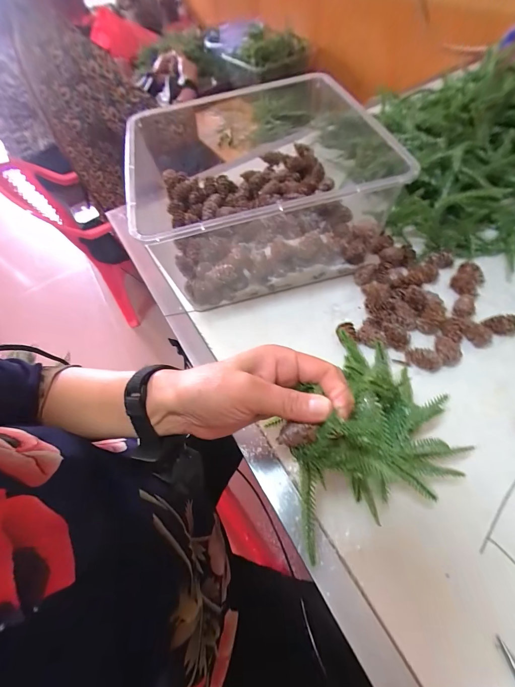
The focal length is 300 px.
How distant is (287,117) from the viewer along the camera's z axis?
1.060 meters

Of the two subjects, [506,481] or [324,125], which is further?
[324,125]

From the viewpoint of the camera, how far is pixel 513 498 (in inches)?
10.62

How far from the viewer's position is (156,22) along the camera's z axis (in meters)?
1.470

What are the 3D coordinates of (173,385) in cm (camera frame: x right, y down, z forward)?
(-6.2, 3.1, 22.2)

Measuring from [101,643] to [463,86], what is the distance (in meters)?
0.820

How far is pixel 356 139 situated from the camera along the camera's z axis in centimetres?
54.2

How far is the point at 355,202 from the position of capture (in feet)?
1.687

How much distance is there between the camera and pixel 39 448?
0.720ft

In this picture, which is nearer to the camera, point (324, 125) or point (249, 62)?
point (324, 125)

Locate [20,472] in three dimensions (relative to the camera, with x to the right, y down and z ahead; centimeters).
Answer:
(-15.6, 8.5, 19.9)

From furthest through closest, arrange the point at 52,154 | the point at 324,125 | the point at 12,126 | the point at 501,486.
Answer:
the point at 52,154 > the point at 12,126 > the point at 324,125 > the point at 501,486

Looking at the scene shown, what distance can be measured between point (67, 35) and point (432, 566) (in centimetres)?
114.4

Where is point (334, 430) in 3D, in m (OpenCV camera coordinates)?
(0.049, 0.055, 0.190)

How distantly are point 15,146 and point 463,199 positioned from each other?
61.63 inches

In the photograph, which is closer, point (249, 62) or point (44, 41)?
point (44, 41)

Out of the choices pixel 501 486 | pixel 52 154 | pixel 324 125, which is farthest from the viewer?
pixel 52 154

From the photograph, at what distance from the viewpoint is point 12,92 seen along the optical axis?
107.7cm

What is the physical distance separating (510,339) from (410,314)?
11.4cm

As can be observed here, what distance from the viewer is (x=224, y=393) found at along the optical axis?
7.76 inches

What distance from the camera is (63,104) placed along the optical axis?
29.01 inches

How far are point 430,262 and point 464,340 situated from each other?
12.6 cm

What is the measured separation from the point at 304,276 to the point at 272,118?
1.010 meters
